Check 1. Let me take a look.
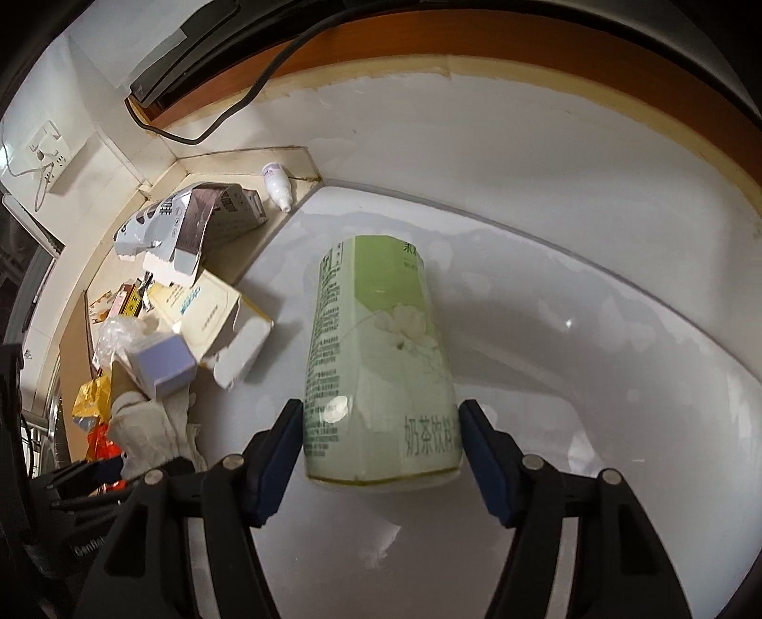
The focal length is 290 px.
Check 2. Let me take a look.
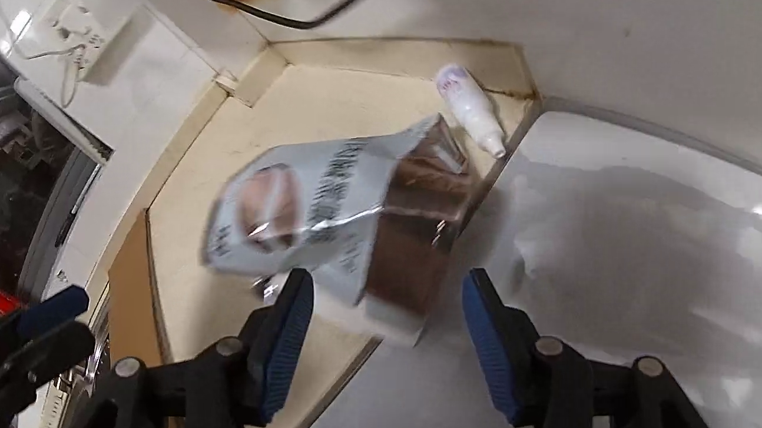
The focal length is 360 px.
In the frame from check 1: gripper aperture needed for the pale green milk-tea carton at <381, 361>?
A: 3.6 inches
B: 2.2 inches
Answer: B
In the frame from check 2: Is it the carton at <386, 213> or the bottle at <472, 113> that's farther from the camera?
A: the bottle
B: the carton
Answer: A
